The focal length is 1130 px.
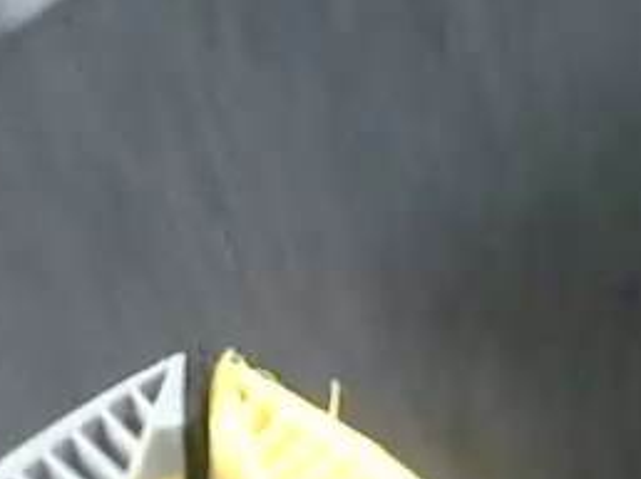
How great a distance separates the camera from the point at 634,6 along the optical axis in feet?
0.550

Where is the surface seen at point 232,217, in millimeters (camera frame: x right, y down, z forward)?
(-15, -4, 185)

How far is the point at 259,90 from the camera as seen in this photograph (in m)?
0.186

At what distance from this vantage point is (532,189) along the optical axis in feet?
0.555

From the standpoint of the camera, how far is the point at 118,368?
0.618 feet

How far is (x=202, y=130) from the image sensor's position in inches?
7.43

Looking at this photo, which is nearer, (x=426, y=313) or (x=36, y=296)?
(x=426, y=313)

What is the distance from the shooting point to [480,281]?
0.170 m

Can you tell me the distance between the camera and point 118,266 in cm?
19.1

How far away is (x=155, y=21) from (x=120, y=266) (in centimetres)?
4.3

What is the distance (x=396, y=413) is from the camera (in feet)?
0.563

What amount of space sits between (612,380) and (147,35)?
0.096 metres

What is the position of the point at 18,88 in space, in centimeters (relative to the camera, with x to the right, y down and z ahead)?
(-5.5, -2.8, 20.2)

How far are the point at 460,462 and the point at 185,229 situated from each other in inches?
2.30

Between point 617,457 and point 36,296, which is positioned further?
point 36,296

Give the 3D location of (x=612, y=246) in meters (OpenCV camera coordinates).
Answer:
(0.042, 0.001, 0.165)

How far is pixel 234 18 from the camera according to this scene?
0.189 meters

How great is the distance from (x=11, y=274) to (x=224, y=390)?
0.086 m

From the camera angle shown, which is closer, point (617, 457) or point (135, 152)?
point (617, 457)
